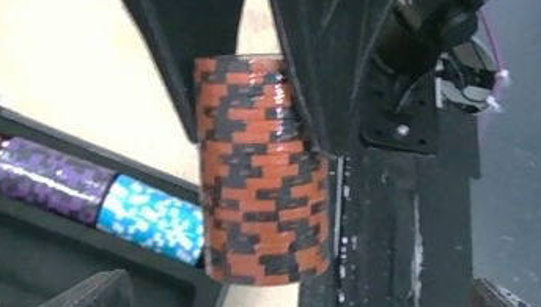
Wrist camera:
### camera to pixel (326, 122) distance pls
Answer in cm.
18.9 cm.

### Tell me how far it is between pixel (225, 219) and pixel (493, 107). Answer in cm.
48.4 cm.

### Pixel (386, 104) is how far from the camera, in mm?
590 mm.

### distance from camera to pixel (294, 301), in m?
0.504 m.

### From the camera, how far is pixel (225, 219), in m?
0.198 m.

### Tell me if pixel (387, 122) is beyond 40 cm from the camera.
Yep.

